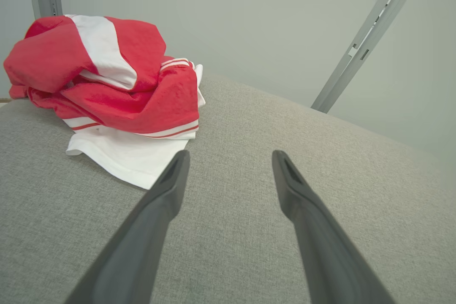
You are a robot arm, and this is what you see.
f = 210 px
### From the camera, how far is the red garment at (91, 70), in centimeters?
Roughly 19.8 centimeters.

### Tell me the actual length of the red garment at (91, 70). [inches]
Roughly 7.6 inches.

